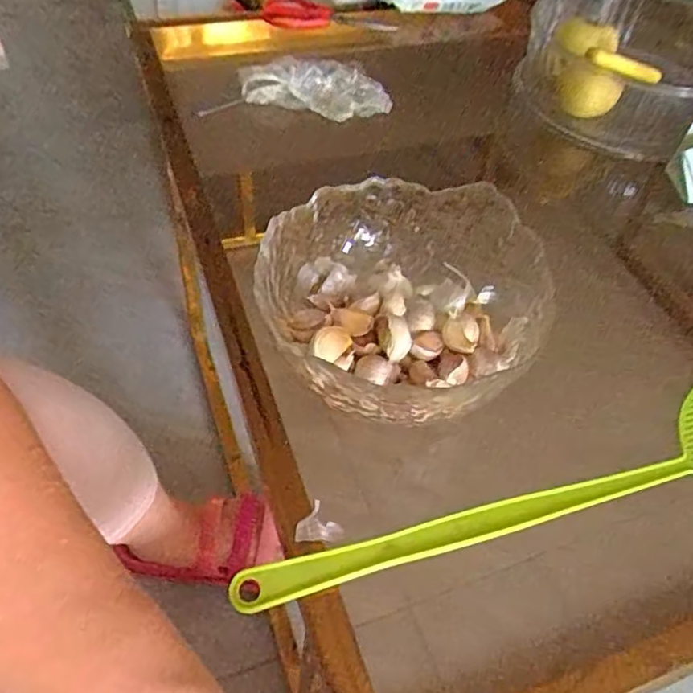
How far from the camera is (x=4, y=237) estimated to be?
3.440ft

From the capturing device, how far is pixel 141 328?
3.074 feet

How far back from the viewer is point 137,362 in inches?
36.40

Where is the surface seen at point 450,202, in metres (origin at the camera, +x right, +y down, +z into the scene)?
(0.077, -0.106, 0.439)

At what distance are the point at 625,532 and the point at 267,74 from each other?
2.322ft

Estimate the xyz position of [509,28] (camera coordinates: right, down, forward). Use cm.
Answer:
(21.6, -42.2, 78.8)

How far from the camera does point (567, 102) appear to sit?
2.205ft

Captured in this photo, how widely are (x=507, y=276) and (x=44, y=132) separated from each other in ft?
3.955

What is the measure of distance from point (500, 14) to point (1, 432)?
777 mm

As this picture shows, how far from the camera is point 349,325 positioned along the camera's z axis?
37.6cm

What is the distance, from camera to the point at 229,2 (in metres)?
0.865

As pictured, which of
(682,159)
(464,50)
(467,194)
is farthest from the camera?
(464,50)

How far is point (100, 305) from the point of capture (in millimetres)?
955

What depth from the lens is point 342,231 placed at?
450 millimetres

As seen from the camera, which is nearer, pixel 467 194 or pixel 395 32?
pixel 467 194

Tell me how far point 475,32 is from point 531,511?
684 millimetres

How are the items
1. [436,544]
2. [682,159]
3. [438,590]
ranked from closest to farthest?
[436,544], [682,159], [438,590]

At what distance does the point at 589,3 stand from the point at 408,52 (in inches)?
9.03

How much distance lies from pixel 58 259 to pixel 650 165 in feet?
2.955

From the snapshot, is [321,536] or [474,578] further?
[474,578]

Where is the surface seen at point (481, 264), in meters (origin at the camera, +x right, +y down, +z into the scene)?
(0.101, -0.061, 0.444)

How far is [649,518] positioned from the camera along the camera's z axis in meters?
0.782

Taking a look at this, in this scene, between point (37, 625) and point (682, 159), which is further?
point (682, 159)
